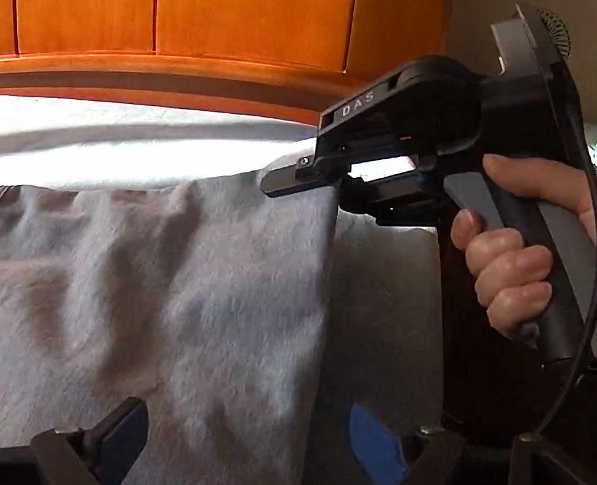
The real-world distance between pixel x=124, y=143 and pixel x=253, y=453 is approximately three hundred ninety-four millimetres.
Going straight from pixel x=410, y=352 to pixel x=198, y=49 covers four hundred seventy-eight millimetres.
The depth of pixel x=198, y=49 is five hundred sixty millimetres.
Pixel x=410, y=352 lies at roughly two hundred sixty-eight millimetres from the camera.
distance from pixel x=570, y=301 to pixel x=97, y=79 is roughly six hundred fifty-three millimetres
Of pixel x=97, y=79 and pixel x=570, y=301, the one farther from the camera is pixel x=97, y=79.
